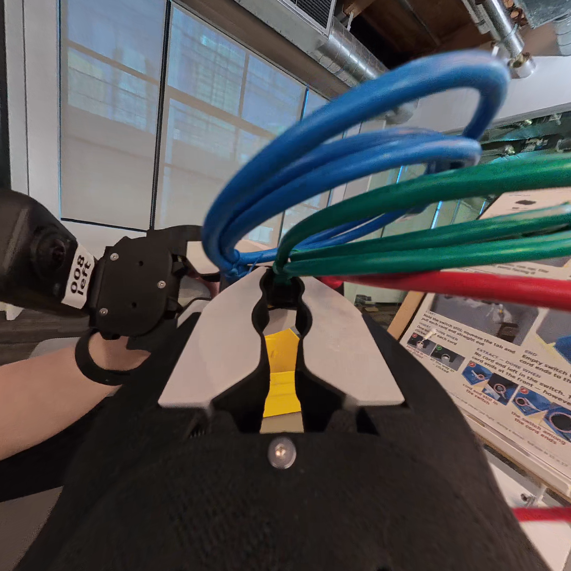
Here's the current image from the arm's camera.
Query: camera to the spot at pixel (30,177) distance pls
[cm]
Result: 192.4 cm
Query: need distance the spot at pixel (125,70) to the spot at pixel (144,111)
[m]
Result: 0.308 m
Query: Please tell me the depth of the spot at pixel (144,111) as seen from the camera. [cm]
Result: 223.5 cm
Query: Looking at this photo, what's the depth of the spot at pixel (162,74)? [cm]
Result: 222.1 cm
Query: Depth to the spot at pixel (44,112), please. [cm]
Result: 187.1 cm
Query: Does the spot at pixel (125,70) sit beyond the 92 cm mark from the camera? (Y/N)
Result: Y
